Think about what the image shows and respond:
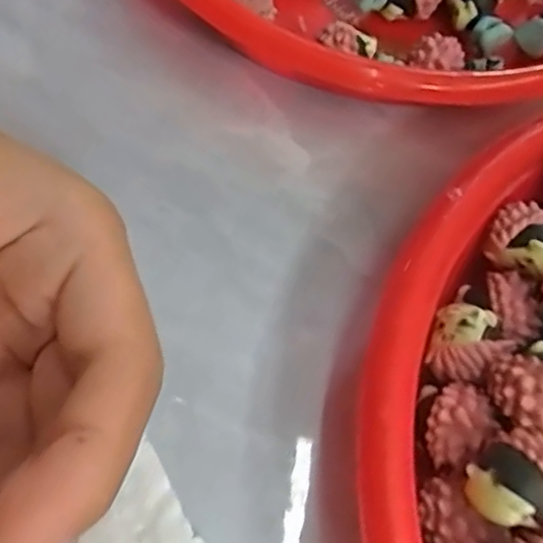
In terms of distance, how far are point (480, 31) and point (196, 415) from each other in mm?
155

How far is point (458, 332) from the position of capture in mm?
162

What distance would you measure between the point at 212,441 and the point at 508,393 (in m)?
0.07

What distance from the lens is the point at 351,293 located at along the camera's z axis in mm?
185

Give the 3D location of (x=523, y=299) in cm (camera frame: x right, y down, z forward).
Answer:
(6.2, 0.6, 17.0)

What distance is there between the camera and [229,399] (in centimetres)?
16.8

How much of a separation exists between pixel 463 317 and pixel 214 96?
0.348 feet

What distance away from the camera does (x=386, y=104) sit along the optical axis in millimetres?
215

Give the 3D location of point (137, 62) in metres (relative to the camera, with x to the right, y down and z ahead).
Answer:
(-0.046, -0.071, 0.212)

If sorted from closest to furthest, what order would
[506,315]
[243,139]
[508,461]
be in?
[508,461], [506,315], [243,139]

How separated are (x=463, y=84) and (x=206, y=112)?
0.254 feet

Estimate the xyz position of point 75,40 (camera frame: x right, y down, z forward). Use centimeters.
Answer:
(-6.8, -8.0, 21.4)

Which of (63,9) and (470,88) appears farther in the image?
(63,9)

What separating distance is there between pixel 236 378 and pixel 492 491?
0.211 ft

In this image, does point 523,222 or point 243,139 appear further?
point 243,139

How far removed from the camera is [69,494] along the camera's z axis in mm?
89

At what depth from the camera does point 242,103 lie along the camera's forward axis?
211 millimetres

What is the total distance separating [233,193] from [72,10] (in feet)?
0.31

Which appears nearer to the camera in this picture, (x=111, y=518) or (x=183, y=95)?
(x=111, y=518)

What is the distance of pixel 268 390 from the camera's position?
17.0 centimetres

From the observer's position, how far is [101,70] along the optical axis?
211mm

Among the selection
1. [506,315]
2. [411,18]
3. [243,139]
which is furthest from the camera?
[411,18]

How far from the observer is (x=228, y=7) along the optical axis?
0.19 m
